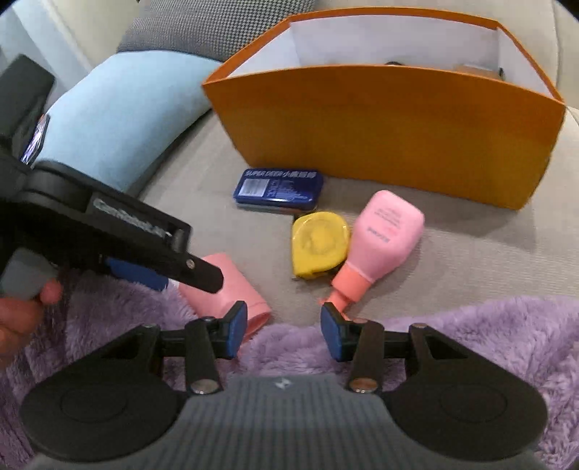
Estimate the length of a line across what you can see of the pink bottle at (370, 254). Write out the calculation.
True size: about 3.9 cm
Endpoints: (350, 241), (393, 270)
Size in the image = sqrt((393 - 350)^2 + (270 - 241)^2) = 52 px
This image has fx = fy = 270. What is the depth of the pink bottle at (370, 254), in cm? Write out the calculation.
Depth = focal length * true size / size in the image = 270 * 3.9 / 52 = 20.2 cm
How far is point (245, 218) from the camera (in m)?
0.293
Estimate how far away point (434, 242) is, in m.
0.209
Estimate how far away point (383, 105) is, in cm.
17.0
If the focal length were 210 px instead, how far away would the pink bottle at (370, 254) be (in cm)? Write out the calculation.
Depth = focal length * true size / size in the image = 210 * 3.9 / 52 = 15.8 cm
